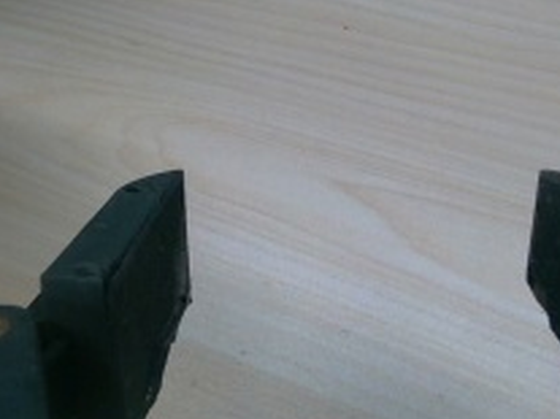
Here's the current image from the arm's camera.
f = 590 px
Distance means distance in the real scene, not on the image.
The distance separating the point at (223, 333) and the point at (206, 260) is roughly 25mm.
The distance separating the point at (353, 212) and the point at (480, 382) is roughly 65mm.
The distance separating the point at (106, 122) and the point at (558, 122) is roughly 170mm.
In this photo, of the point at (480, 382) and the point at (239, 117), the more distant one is the point at (239, 117).
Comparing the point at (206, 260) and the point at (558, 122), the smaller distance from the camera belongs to the point at (206, 260).
